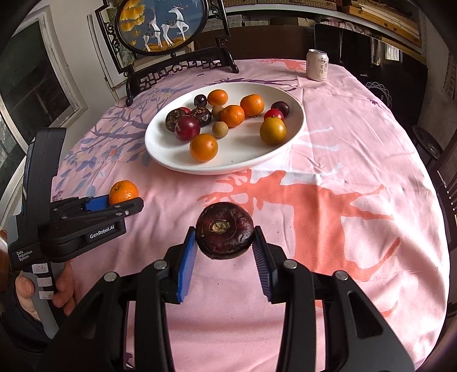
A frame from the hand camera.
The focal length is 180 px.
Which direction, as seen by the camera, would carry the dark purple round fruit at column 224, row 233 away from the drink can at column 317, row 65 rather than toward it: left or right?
left
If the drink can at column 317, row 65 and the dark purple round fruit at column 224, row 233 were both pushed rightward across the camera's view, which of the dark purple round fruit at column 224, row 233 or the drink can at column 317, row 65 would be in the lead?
the drink can
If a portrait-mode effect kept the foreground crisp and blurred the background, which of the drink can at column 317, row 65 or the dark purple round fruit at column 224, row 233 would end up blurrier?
the drink can
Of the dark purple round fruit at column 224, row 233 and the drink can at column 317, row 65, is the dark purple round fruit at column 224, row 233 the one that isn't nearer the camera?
no
